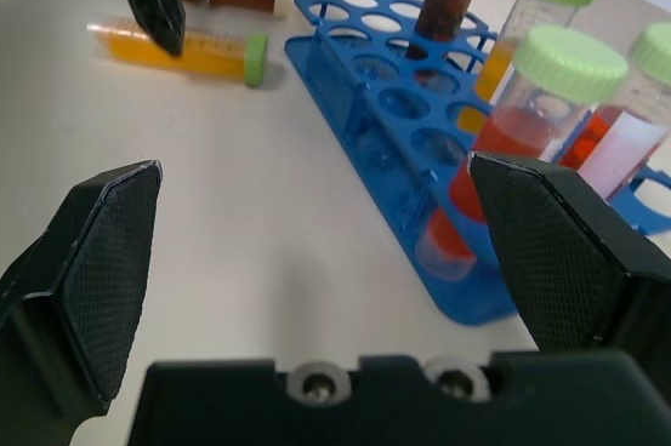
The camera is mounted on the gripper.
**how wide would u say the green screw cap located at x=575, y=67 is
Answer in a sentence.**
The real width of the green screw cap located at x=575, y=67 is roughly 0.03 meters.

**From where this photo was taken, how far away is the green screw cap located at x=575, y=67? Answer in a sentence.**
The green screw cap located at x=575, y=67 lies at roughly 0.15 meters from the camera.

